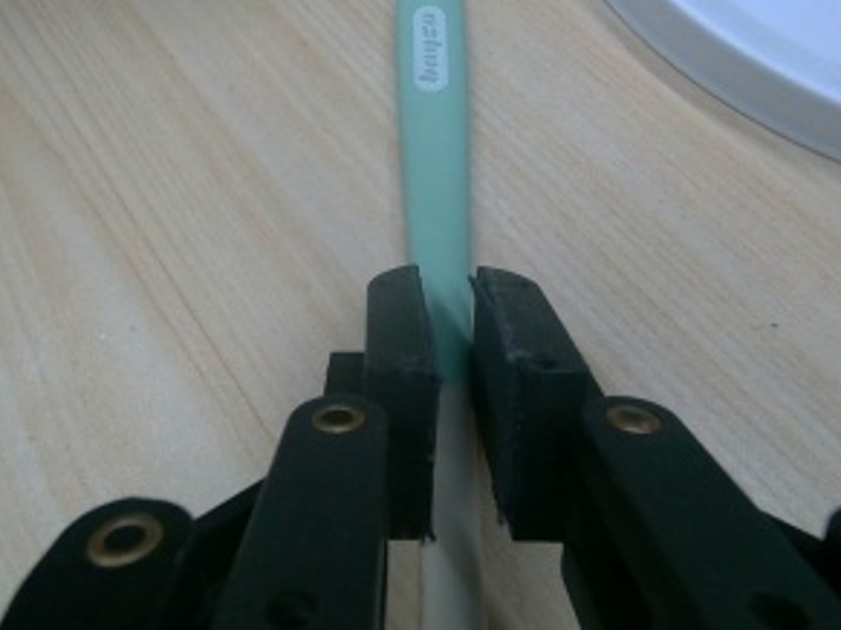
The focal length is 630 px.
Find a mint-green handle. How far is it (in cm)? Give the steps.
Location: (432, 85)
Edge pixels: (402, 168), (466, 166)
Apparent size = sqrt((466 - 402)^2 + (168 - 166)^2) = 64 px
Real size ≈ 1.2 cm
Distance from the camera = focal length * real size / apparent size = 630 * 1.2 / 64 = 11.8 cm
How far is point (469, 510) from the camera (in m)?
0.088
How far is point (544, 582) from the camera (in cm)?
9.9
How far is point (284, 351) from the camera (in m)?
0.116
